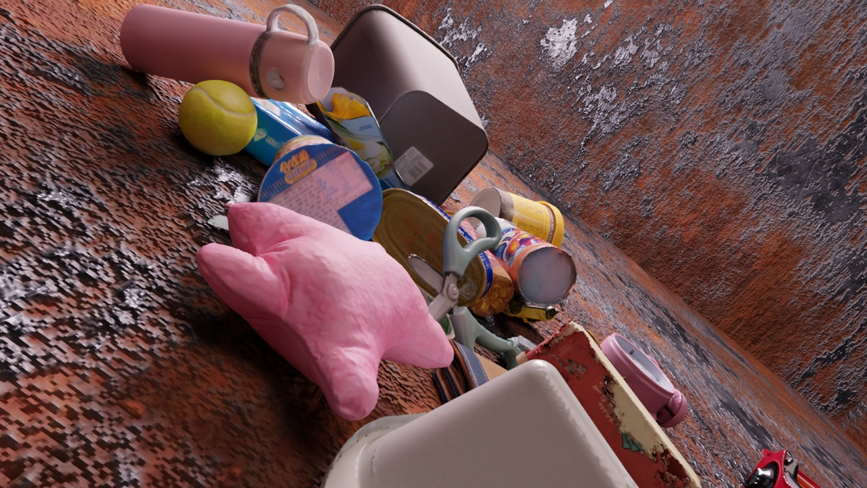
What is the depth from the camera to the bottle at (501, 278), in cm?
73.7
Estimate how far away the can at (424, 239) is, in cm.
64.0
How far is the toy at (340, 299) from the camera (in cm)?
40.7
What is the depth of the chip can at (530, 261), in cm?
77.3
